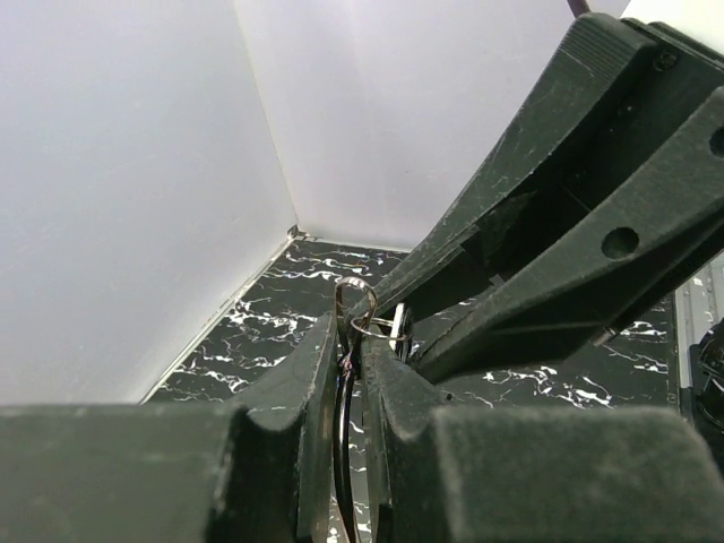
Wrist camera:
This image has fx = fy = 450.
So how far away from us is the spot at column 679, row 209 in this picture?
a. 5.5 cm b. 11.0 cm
b
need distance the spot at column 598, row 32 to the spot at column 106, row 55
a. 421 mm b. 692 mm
b
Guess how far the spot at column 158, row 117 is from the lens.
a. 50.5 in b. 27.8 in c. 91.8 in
b
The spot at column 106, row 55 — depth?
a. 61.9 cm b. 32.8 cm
a
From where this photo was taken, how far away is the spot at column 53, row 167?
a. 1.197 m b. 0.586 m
b
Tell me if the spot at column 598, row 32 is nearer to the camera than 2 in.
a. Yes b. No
b
